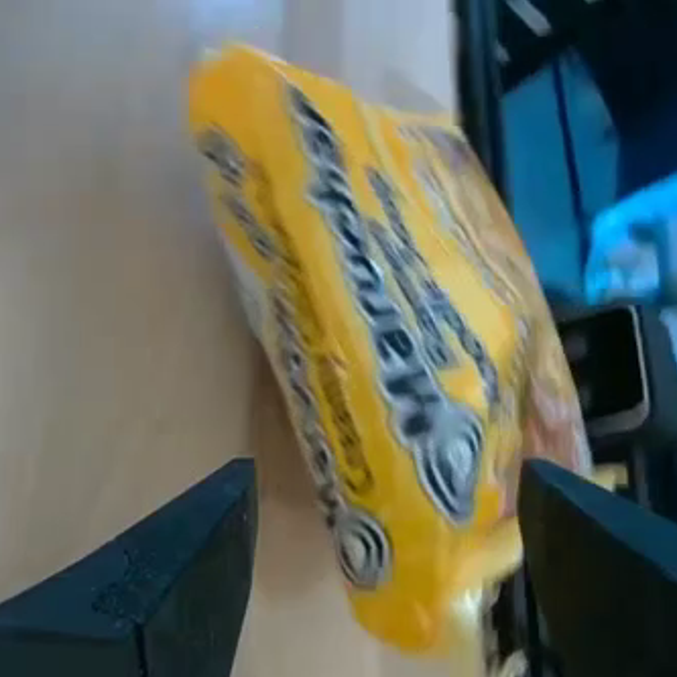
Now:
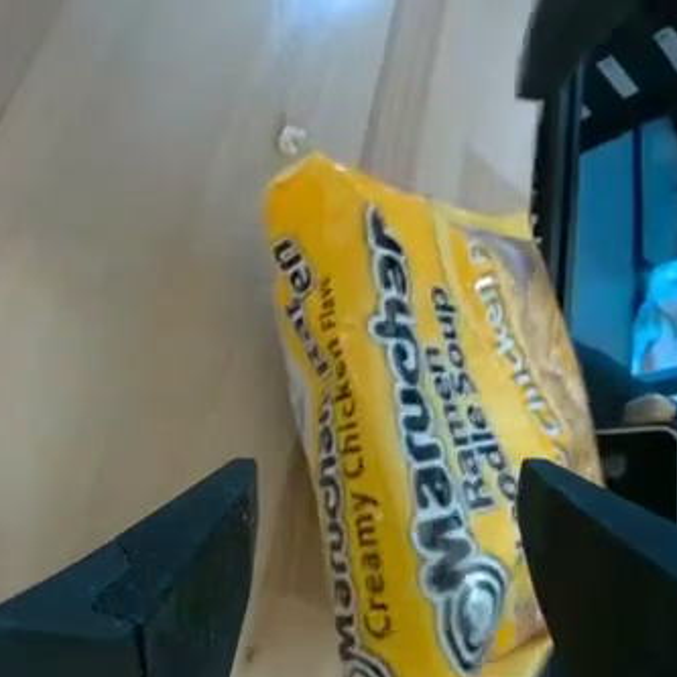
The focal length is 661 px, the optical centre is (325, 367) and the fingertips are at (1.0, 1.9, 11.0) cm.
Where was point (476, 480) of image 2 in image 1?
[439, 344]
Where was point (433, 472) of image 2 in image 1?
[394, 333]
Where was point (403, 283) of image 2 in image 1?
[336, 158]
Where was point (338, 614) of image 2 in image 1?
[319, 485]
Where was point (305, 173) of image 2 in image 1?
[221, 60]
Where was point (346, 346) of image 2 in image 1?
[287, 218]
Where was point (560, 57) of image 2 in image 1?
out of view
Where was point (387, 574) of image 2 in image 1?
[359, 426]
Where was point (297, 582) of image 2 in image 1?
[277, 483]
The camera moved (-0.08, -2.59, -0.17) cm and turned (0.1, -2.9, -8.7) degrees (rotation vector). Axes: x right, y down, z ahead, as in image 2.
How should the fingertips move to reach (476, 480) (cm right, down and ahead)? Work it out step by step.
In image 1: (439, 344)
Lens distortion: small
Corrected for the turn = (439, 344) rotated by (-0.1, 2.9, 8.7) degrees = (476, 365)
Disparity in y = 365 - 480 = -115 px
Pixels from centre = 365 - 367 = -2 px
Depth = (focal length * move down - pixels from centre * move ahead) / disparity = (661 * (-2.59) - (-2) * (-0.17)) / (-115) = (-1711.99 - 0.34) / (-115) = -1712.33 / (-115) = 14.9 cm
Right of the camera = (x - centre x) * depth / focal length = (476 - 325) * 14.9 / 661 = 3.4 cm
Down from the camera = (y - centre y) * depth / focal length = (480 - 367) * 14.9 / 661 = 2.5 cm
Offset = (right, down, depth) - fingertips = (3.4, 2.5, 14.9) - (1.0, 1.9, 11.0) = (2.4, 0.6, 3.9) cm
Between the fingers? no
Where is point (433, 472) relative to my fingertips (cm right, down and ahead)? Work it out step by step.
In image 1: (394, 333)
Lens distortion: small
Corrected for the turn = (394, 333) rotated by (-0.1, 2.9, 8.7) degrees = (432, 347)
Disparity in y = 347 - 472 = -125 px
Pixels from centre = 347 - 367 = -20 px
Depth = (focal length * move down - pixels from centre * move ahead) / disparity = (661 * (-2.59) - (-20) * (-0.17)) / (-125) = (-1711.99 - 3.4) / (-125) = -1715.39 / (-125) = 13.7 cm
Right of the camera = (x - centre x) * depth / focal length = (433 - 325) * 13.7 / 661 = 2.2 cm
Down from the camera = (y - centre y) * depth / focal length = (472 - 367) * 13.7 / 661 = 2.2 cm
Offset = (right, down, depth) - fingertips = (2.2, 2.2, 13.7) - (1.0, 1.9, 11.0) = (1.2, 0.3, 2.7) cm
Between the fingers? no
